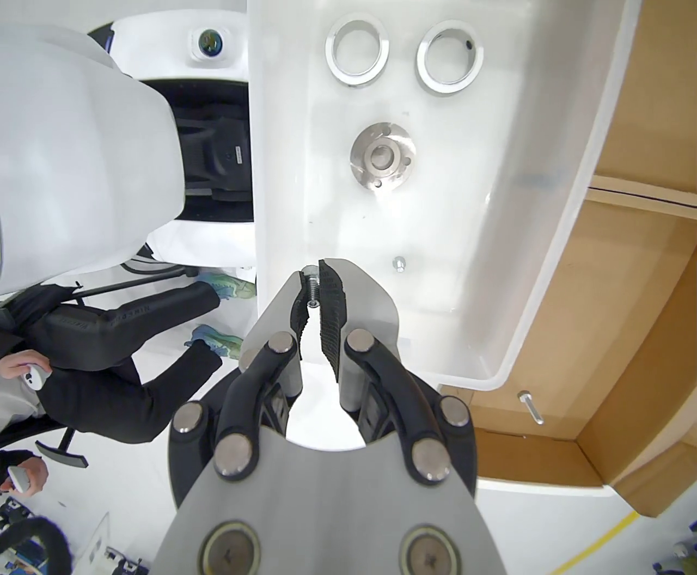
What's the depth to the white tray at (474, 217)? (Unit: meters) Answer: 0.236 meters.
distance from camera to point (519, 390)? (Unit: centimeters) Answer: 30.7 centimeters.
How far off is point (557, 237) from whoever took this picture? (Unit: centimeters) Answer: 14.7 centimeters.
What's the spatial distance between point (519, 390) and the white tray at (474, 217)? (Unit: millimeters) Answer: 229 millimeters.
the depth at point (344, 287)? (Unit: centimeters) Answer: 10.8 centimeters.
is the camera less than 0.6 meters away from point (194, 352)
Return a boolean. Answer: False
